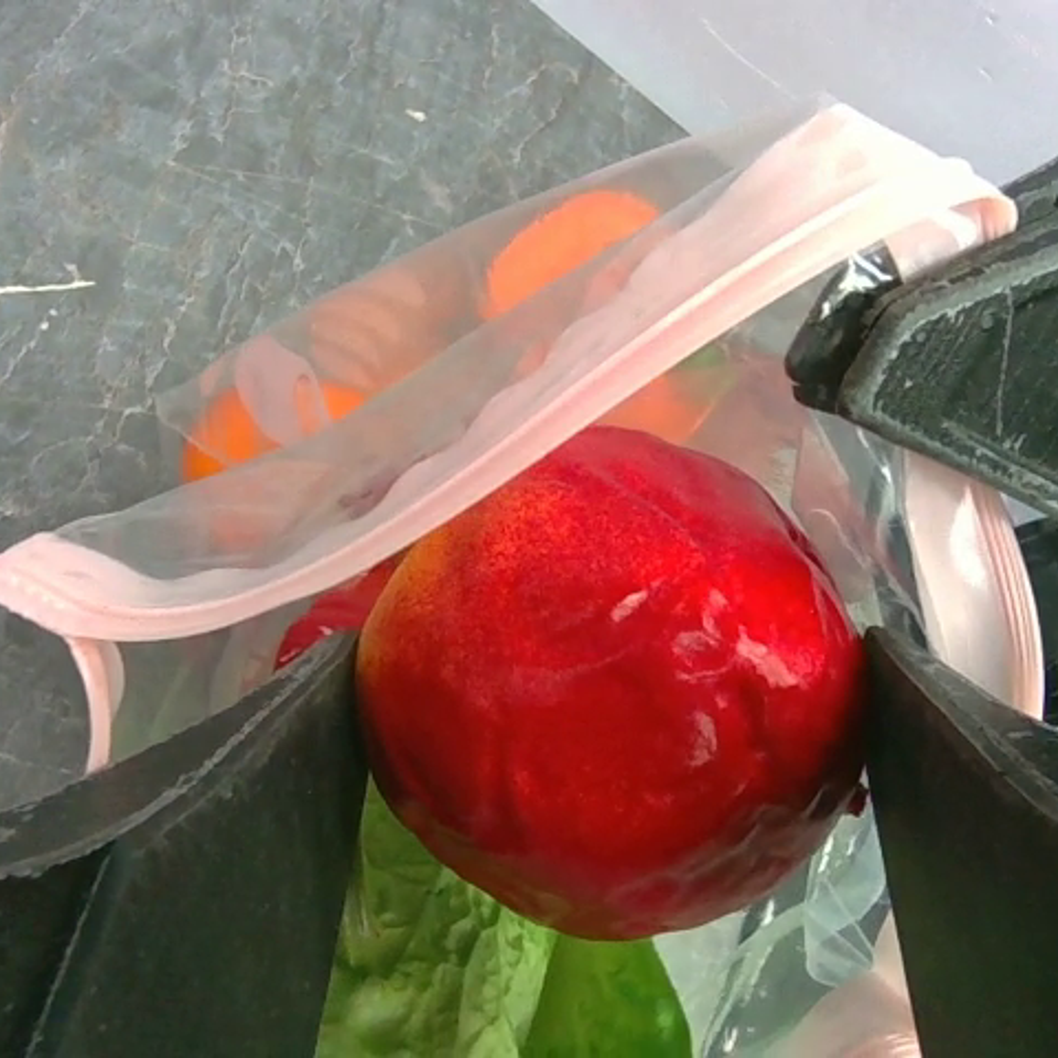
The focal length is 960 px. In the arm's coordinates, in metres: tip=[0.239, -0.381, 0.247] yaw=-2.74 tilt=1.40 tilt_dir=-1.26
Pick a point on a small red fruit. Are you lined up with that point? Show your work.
Small red fruit: pixel (618, 673)
Spot straight below the gripper: (617, 650)
Gap right in the image ≈ -0.014 m
Gap up in the image ≈ -0.016 m
Image right, in the arm's axes = (cos(yaw), sin(yaw)) = (cos(-2.74), sin(-2.74)) = (-0.920, -0.391)
Image up, in the arm's axes = (-sin(yaw), cos(yaw)) = (0.391, -0.920)
Move = gap right × image right + gap up × image up = -0.014 × (-0.920, -0.391) + (-0.016) × (0.391, -0.920) = (0.007, 0.020) m
Goal = tip + move = (0.239, -0.381) + (0.007, 0.020) = (0.246, -0.361) m
Length of the move = √(0.007² + 0.020²) = 0.021 m
Lined up (within 0.02 m)? 0.021 ≥ 0.02, so no
